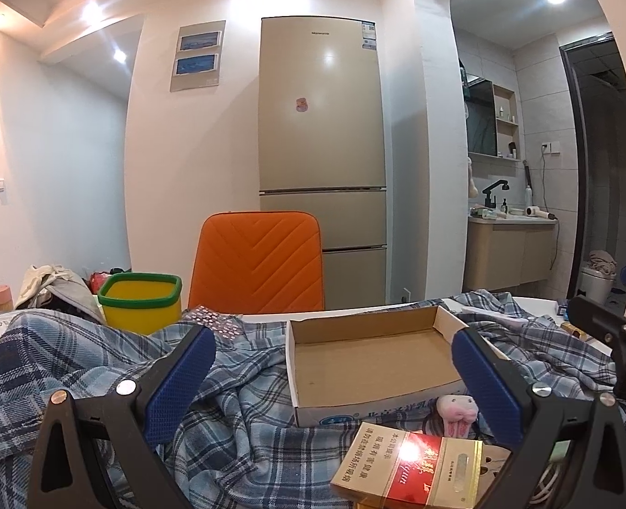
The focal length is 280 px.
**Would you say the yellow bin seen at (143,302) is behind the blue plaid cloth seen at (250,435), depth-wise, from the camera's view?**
yes

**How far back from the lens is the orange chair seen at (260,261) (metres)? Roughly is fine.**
It's roughly 0.70 metres from the lens.

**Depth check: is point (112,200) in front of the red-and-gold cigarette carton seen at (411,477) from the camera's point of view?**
no

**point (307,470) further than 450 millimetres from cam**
no

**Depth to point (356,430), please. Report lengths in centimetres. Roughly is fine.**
Close to 22 centimetres.

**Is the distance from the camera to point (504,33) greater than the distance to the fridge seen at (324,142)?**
yes

